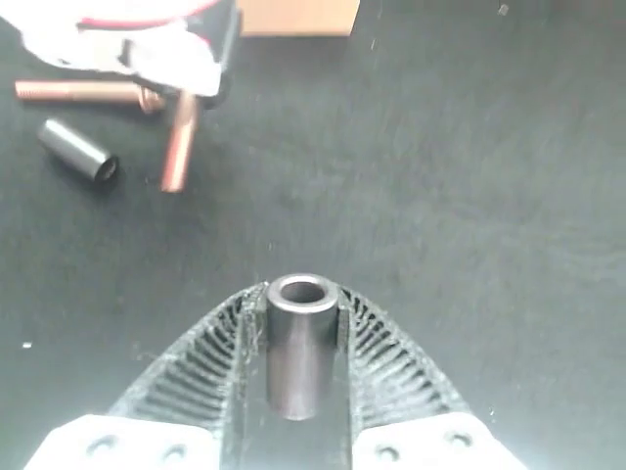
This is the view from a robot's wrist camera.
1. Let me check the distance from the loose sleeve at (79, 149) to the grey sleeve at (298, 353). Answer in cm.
16.6 cm
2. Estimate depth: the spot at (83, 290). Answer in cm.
22.2 cm
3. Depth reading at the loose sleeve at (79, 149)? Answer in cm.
21.7 cm
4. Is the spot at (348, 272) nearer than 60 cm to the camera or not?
yep
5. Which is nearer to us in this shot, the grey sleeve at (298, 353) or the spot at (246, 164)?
the grey sleeve at (298, 353)
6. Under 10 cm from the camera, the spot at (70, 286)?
nope
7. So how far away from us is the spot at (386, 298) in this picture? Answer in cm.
23.9 cm
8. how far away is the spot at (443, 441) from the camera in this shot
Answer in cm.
7.6 cm
